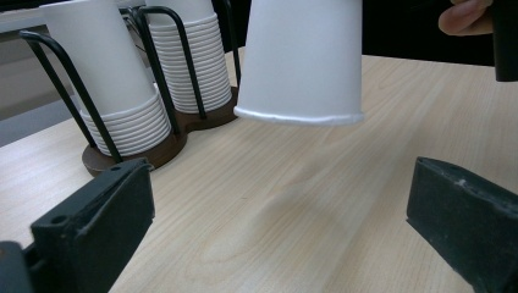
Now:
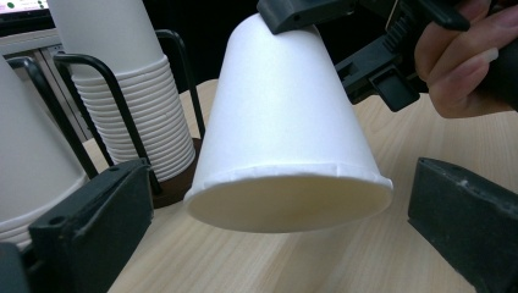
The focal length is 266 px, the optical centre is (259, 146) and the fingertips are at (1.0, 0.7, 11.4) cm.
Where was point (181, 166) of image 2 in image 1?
[221, 102]
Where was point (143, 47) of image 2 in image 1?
[201, 3]
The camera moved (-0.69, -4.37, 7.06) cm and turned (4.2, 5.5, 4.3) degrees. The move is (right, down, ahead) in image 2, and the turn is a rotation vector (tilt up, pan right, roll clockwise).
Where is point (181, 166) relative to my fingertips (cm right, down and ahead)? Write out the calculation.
Same point in image 1: (221, 102)
Lens distortion: small
Without the rotation = (221, 102) rotated by (-4.2, -5.5, -4.3) degrees = (192, 125)
Parallax in y = 125 − 166 = -41 px
Pixels from centre = 125 − 146 = -21 px
Depth = (focal length × move down − pixels from centre × move ahead) ÷ parallax = (266 × (-4.37) − (-21) × 7.06) ÷ (-41) = (-1162.42 − (-148.26)) ÷ (-41) = -1014.16 ÷ (-41) = 24.7 cm
Right of the camera = (x − centre x) × depth ÷ focal length = (181 − 259) × 24.7 ÷ 266 = -7.2 cm
Down from the camera = (y − centre y) × depth ÷ focal length = (166 − 146) × 24.7 ÷ 266 = 1.9 cm
From the fingertips = (right, down, depth) − fingertips = (-7.2, 1.9, 24.7) − (1.0, 0.7, 11.4) = (-8.2, 1.2, 13.3) cm
Between the fingers? no
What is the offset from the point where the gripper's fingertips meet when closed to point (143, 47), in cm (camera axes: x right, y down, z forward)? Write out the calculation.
Same point in image 1: (201, 3)
Lens distortion: small
Without the rotation = (201, 3) rotated by (-4.2, -5.5, -4.3) degrees = (166, 29)
Parallax in x = 166 − 143 = 23 px
Pixels from centre = 166 − 259 = -93 px
Depth = (focal length × move right − pixels from centre × move ahead) ÷ parallax = (266 × (-0.69) − (-93) × 7.06) ÷ 23 = (-183.54 − (-656.58)) ÷ 23 = 473.04 ÷ 23 = 20.6 cm
Right of the camera = (x − centre x) × depth ÷ focal length = (143 − 259) × 20.6 ÷ 266 = -9.0 cm
Down from the camera = (y − centre y) × depth ÷ focal length = (47 − 146) × 20.6 ÷ 266 = -7.7 cm
From the fingertips = (right, down, depth) − fingertips = (-9.0, -7.7, 20.6) − (1.0, 0.7, 11.4) = (-10.0, -8.4, 9.2) cm
Between the fingers? no
